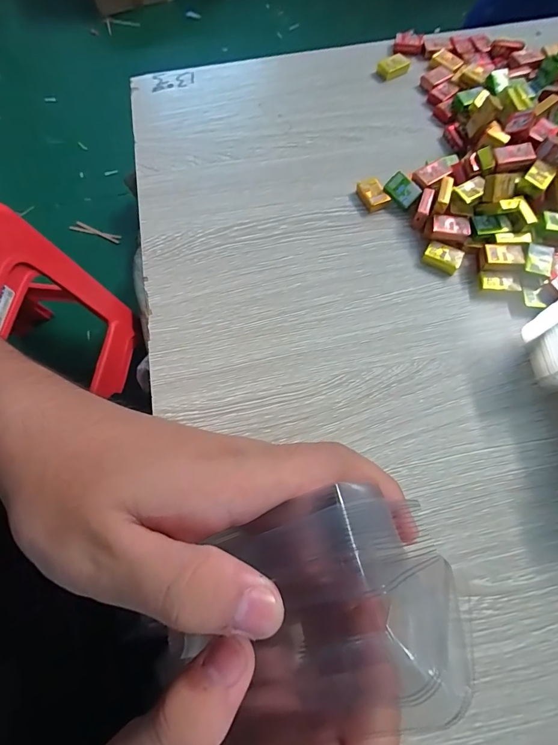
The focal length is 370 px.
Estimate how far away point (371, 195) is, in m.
0.292
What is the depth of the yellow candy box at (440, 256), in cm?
27.2
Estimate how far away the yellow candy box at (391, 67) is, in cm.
34.8
